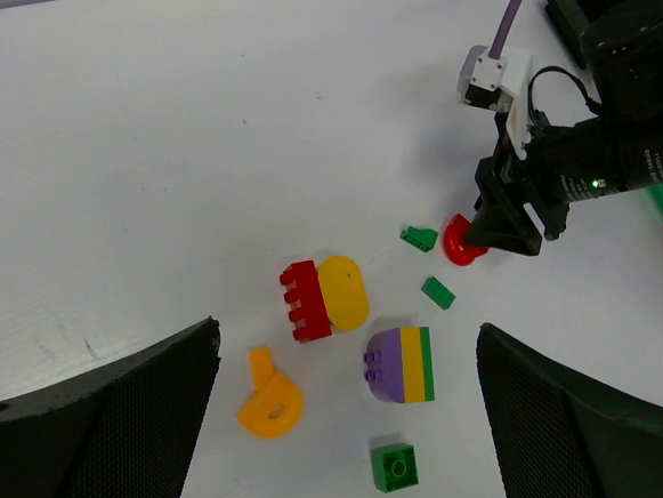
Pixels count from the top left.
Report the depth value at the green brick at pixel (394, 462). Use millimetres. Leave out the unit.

366

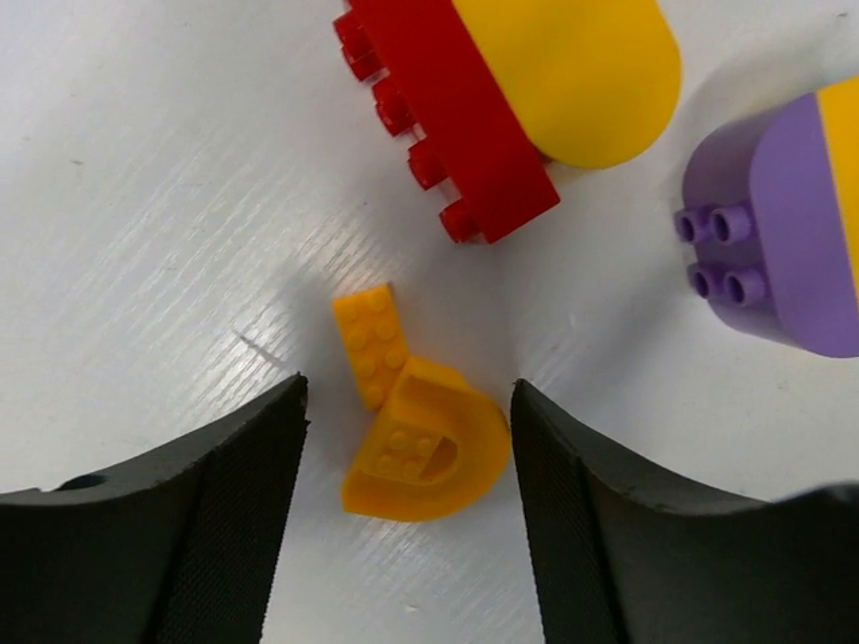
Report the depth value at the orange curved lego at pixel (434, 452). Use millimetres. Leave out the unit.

147

